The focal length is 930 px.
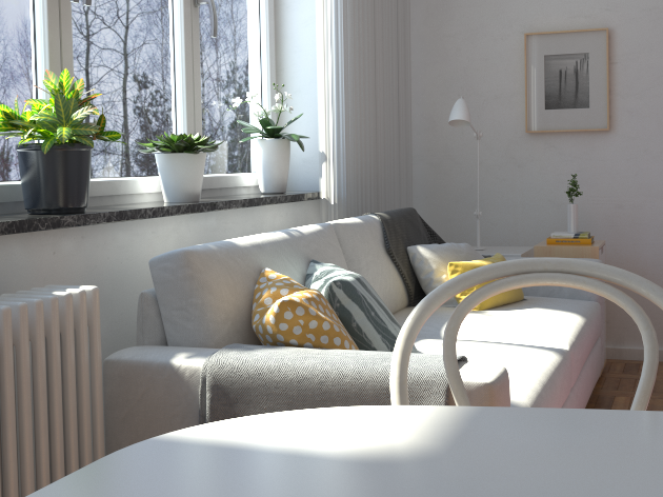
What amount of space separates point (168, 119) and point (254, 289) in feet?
3.40

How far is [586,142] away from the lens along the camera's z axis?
4826 millimetres

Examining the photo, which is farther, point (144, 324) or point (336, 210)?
point (336, 210)

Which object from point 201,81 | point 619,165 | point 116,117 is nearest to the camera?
point 116,117

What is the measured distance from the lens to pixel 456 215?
512 cm

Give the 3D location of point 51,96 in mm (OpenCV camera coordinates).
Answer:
(-803, -437, 2691)

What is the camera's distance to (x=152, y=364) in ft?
7.35

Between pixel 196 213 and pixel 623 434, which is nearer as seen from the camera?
pixel 623 434

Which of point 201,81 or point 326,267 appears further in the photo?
point 201,81

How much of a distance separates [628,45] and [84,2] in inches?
119

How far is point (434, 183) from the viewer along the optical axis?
515 centimetres

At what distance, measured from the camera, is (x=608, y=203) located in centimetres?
482

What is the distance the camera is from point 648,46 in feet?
15.3

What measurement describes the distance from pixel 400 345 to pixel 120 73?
2.16m

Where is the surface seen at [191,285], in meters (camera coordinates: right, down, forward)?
(-0.36, 0.09, 2.39)

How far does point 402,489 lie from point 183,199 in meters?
2.37

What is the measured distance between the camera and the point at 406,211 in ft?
13.6

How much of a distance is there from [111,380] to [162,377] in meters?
0.15

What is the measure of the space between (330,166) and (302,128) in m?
0.30

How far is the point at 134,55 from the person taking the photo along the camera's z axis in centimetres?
314

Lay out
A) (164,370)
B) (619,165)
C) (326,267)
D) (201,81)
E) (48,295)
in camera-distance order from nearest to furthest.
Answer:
(48,295)
(164,370)
(326,267)
(201,81)
(619,165)

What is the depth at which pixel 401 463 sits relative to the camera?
87 cm

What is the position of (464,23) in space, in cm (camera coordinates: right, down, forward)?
(72, -122, 500)
